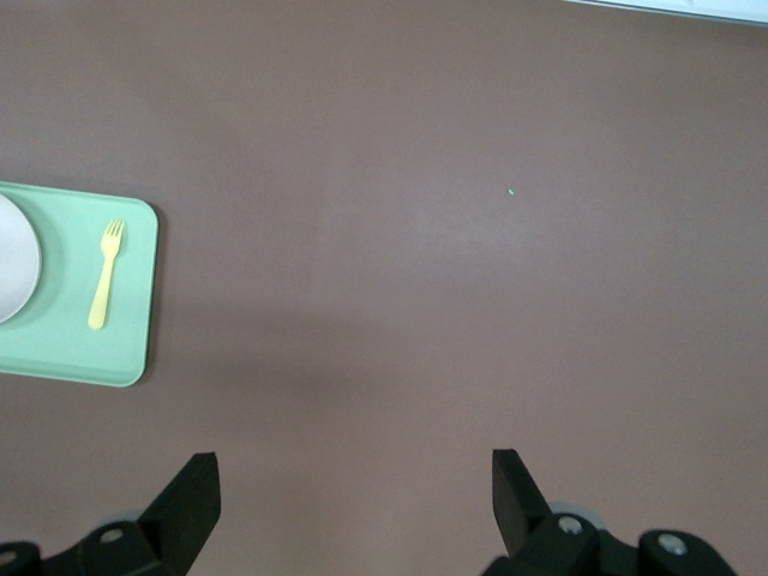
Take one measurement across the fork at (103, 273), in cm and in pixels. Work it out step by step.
Actual size ≈ 15.8 cm
Edge pixels: (93, 328), (115, 218)
Size in the image = sqrt((115 - 93)^2 + (328 - 218)^2) = 112 px
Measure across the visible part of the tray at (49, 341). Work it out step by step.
Actual size ≈ 26.7 cm
Edge pixels: (63, 379), (80, 192)
Size in the image = sqrt((80 - 63)^2 + (379 - 192)^2) = 188 px
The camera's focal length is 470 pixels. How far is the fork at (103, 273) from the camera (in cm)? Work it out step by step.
Depth = focal length * actual size / size in the image = 470 * 15.8 / 112 = 66.3 cm
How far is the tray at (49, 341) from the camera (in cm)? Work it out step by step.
Depth = focal length * actual size / size in the image = 470 * 26.7 / 188 = 66.8 cm
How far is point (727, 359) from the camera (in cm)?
64.9
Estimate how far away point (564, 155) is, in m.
0.633
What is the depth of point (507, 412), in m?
0.658
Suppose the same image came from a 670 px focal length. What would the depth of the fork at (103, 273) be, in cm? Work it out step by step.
Depth = focal length * actual size / size in the image = 670 * 15.8 / 112 = 94.5 cm
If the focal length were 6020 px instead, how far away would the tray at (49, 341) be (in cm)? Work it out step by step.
Depth = focal length * actual size / size in the image = 6020 * 26.7 / 188 = 855.0 cm
